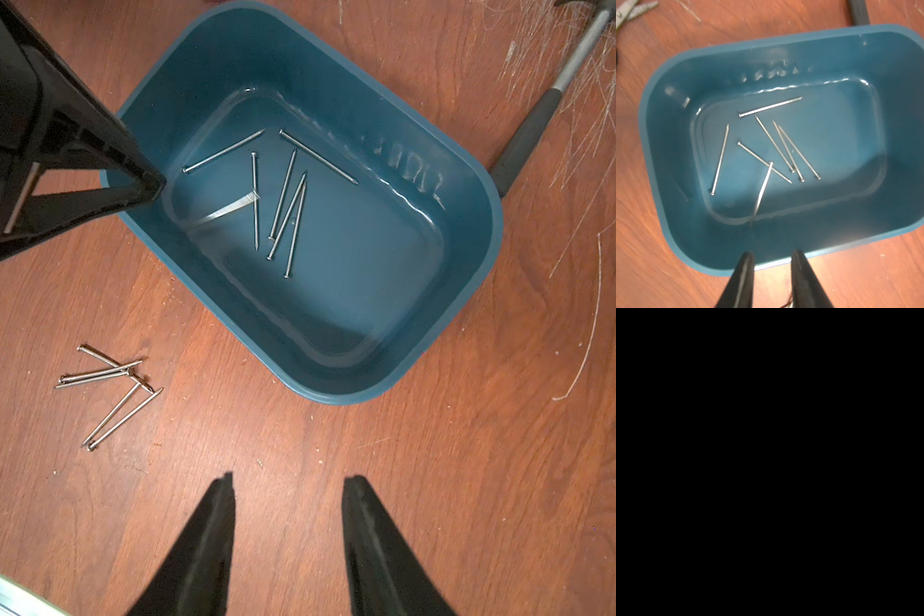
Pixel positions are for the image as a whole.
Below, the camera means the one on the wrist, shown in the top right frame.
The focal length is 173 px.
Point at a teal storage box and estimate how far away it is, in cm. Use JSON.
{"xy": [905, 80], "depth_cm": 16.8}
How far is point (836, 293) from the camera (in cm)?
22.0
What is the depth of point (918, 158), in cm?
17.4
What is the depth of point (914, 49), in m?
0.143
